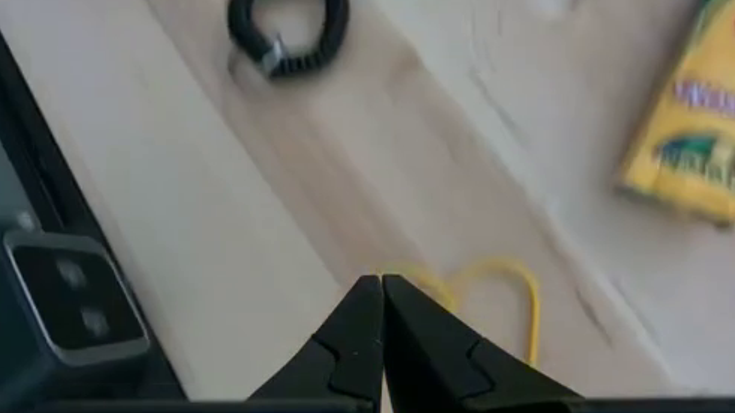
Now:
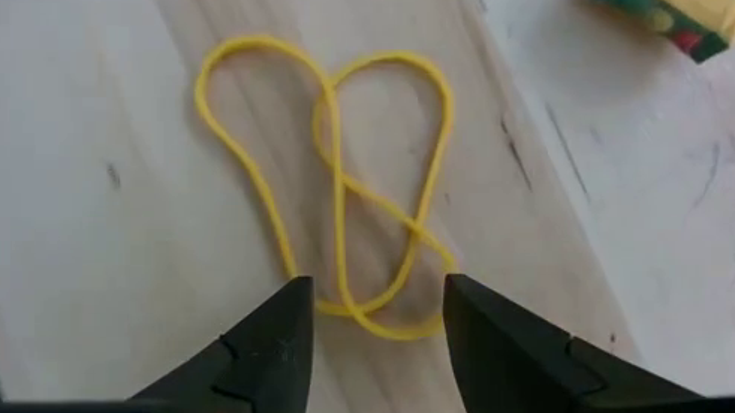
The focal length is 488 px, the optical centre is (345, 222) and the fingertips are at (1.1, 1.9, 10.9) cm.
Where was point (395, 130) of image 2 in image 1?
[501, 318]
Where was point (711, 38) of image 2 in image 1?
[723, 222]
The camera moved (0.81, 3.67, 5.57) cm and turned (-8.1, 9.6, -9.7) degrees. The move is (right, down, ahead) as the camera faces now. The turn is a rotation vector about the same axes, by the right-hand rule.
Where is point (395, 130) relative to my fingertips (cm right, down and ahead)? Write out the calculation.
In image 1: (501, 318)
Lens distortion: small
Without the rotation = (501, 318) rotated by (8.1, -9.6, 9.7) degrees = (401, 263)
Shift in y = 263 - 130 = 133 px
Pixels from centre = 263 - 222 = 41 px
Depth = (focal length * move down - pixels from centre * move ahead) / shift = (488 * 3.67 - 41 * 5.57) / 133 = (1790.96 - 228.37) / 133 = 1562.59 / 133 = 11.7 cm
Right of the camera = (x - centre x) * depth / focal length = (395 - 345) * 11.7 / 488 = 1.2 cm
Down from the camera = (y - centre y) * depth / focal length = (130 - 222) * 11.7 / 488 = -2.2 cm
From the fingertips = (right, down, depth) - fingertips = (1.2, -2.2, 11.7) - (1.1, 1.9, 10.9) = (0.1, -4.1, 0.8) cm
Between the fingers? no
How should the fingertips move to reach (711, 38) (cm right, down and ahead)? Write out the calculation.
In image 1: (723, 222)
Lens distortion: small
Without the rotation = (723, 222) rotated by (8.1, -9.6, 9.7) degrees = (608, 207)
Shift in y = 207 - 38 = 169 px
Pixels from centre = 207 - 222 = -15 px
Depth = (focal length * move down - pixels from centre * move ahead) / shift = (488 * 3.67 - (-15) * 5.57) / 169 = (1790.96 - (-83.55)) / 169 = 1874.51 / 169 = 11.1 cm
Right of the camera: about 8.5 cm
Down from the camera: about -4.3 cm
From the fingertips = (right, down, depth) - fingertips = (8.5, -4.3, 11.1) - (1.1, 1.9, 10.9) = (7.4, -6.2, 0.2) cm
Between the fingers? no
